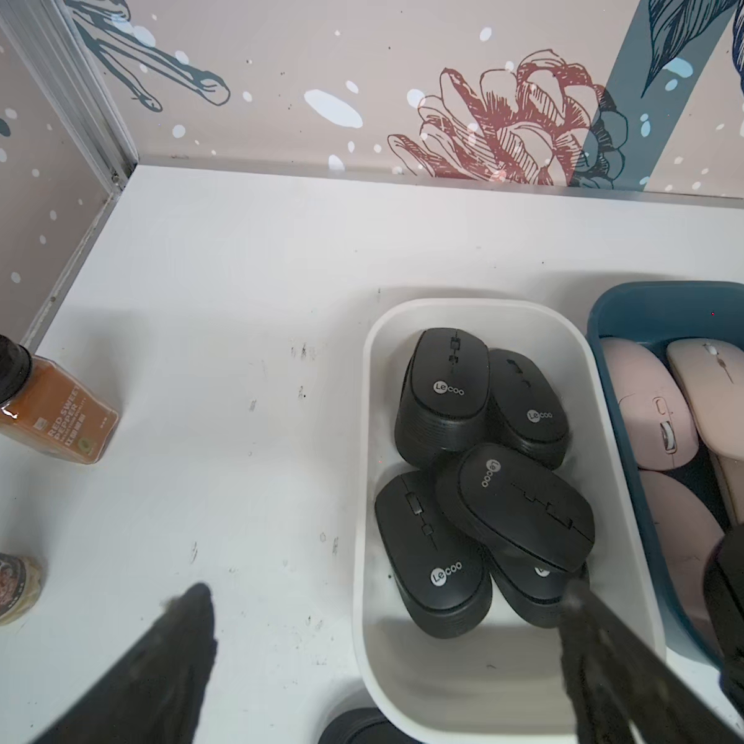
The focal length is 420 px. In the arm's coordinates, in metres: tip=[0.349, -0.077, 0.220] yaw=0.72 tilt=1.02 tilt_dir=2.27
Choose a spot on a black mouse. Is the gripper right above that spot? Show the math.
Black mouse: at (446, 380)
Spot straight below the gripper: (374, 623)
Error right in the picture ≈ 0.047 m
Error up in the picture ≈ 0.132 m
Picture right, in the arm's axes = (cos(yaw), sin(yaw)) = (cos(0.72), sin(0.72)) = (0.752, 0.659)
Picture up, in the arm's axes = (-sin(yaw), cos(yaw)) = (-0.659, 0.752)
Move = error right × picture right + error up × picture up = 0.047 × (0.752, 0.659) + 0.132 × (-0.659, 0.752) = (-0.052, 0.130) m
Target = tip + move = (0.349, -0.077) + (-0.052, 0.130) = (0.297, 0.053) m
Distance to move = √((-0.052)² + 0.130²) = 0.140 m
Lined up (within 0.02 m)? 0.140 ≥ 0.02, so no
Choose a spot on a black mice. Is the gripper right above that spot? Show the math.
Black mice: at (438, 566)
Spot straight below the gripper: (374, 623)
Error right in the picture ≈ 0.039 m
Error up in the picture ≈ 0.028 m
Picture right, in the arm's axes = (cos(yaw), sin(yaw)) = (cos(0.72), sin(0.72)) = (0.752, 0.659)
Picture up, in the arm's axes = (-sin(yaw), cos(yaw)) = (-0.659, 0.752)
Move = error right × picture right + error up × picture up = 0.039 × (0.752, 0.659) + 0.028 × (-0.659, 0.752) = (0.011, 0.047) m
Target = tip + move = (0.349, -0.077) + (0.011, 0.047) = (0.360, -0.030) m
Distance to move = √(0.011² + 0.047²) = 0.048 m
Lined up (within 0.02 m)? 0.048 ≥ 0.02, so no
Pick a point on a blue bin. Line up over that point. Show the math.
Blue bin: at (686, 305)
Spot straight below the gripper: (374, 623)
Error right in the picture ≈ 0.249 m
Error up in the picture ≈ 0.206 m
Picture right, in the arm's axes = (cos(yaw), sin(yaw)) = (cos(0.72), sin(0.72)) = (0.752, 0.659)
Picture up, in the arm's axes = (-sin(yaw), cos(yaw)) = (-0.659, 0.752)
Move = error right × picture right + error up × picture up = 0.249 × (0.752, 0.659) + 0.206 × (-0.659, 0.752) = (0.051, 0.319) m
Target = tip + move = (0.349, -0.077) + (0.051, 0.319) = (0.400, 0.242) m
Distance to move = √(0.051² + 0.319²) = 0.323 m
Already lined up (within 0.02 m)? 0.323 ≥ 0.02, so no
